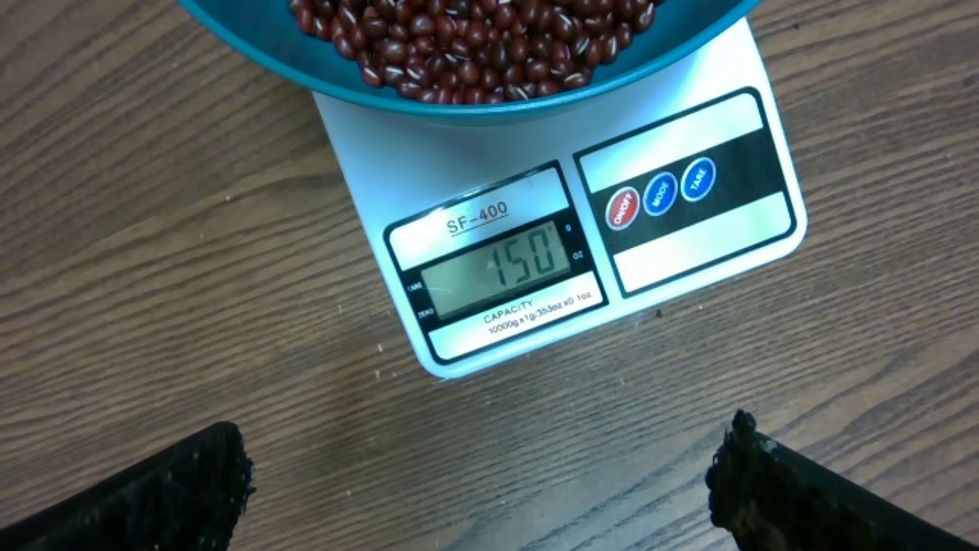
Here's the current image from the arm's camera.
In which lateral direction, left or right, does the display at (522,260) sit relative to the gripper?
right
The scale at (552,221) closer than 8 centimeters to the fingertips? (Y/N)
N.
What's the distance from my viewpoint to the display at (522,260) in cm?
18.1
